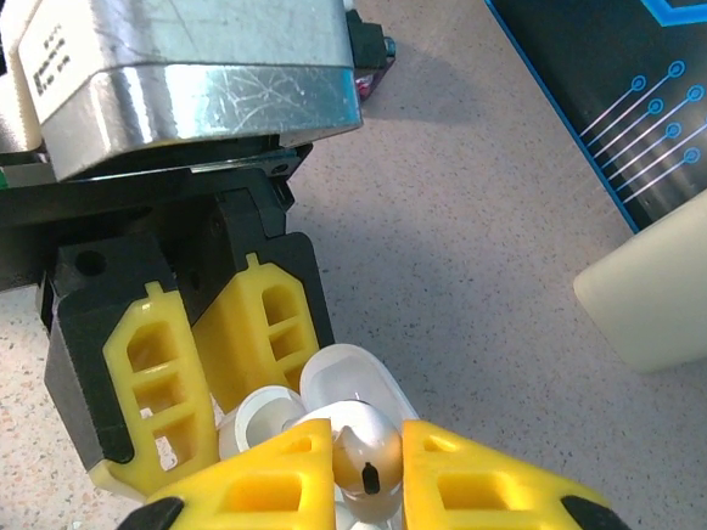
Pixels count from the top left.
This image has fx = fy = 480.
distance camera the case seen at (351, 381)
~4.6 inches.

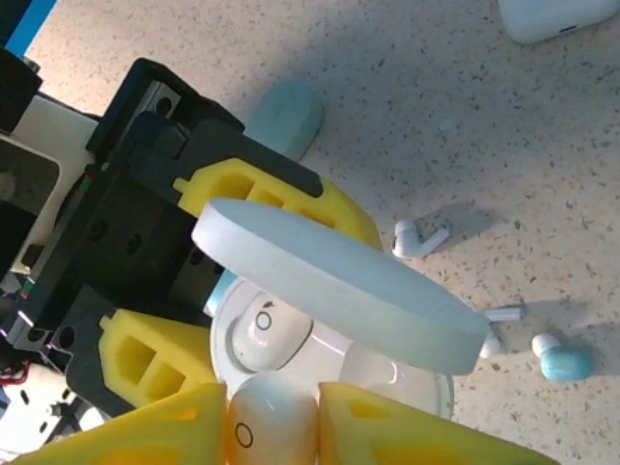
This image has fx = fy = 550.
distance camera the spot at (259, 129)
~14.2 inches.

